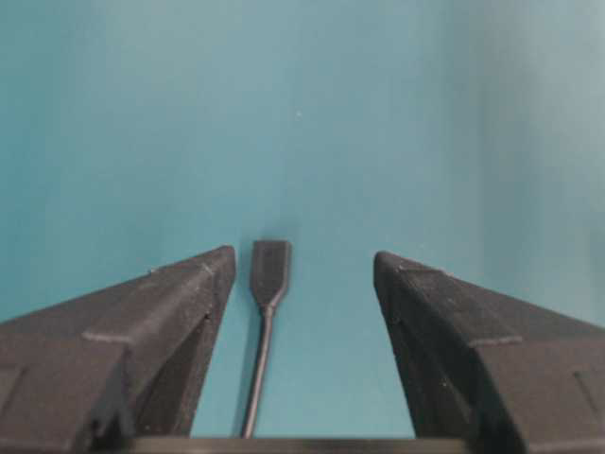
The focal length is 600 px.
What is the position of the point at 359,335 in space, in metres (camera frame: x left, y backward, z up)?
(-0.031, -0.272, -0.051)

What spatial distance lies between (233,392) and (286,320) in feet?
0.130

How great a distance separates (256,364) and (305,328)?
0.089ft

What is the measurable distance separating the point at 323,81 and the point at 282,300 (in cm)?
11.3

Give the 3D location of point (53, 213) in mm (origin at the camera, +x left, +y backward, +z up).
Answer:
(113, -286, 5)

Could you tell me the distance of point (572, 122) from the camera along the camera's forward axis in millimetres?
302

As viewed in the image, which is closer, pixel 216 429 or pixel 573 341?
pixel 573 341

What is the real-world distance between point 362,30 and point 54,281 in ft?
0.648

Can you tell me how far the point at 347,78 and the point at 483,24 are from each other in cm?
7.9

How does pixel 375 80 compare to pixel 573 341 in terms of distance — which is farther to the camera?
pixel 375 80

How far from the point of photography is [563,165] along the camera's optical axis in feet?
0.970

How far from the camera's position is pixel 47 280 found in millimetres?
277

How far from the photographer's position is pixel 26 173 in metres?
0.291

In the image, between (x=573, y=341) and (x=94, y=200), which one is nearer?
(x=573, y=341)

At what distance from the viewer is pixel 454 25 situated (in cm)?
31.6

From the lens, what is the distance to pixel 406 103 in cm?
30.4

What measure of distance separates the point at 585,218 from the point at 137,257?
0.703ft

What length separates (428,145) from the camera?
11.71 inches

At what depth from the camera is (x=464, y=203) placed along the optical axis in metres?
0.290

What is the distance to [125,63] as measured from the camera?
307 millimetres

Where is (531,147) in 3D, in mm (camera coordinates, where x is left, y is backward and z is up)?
(-119, -298, 38)
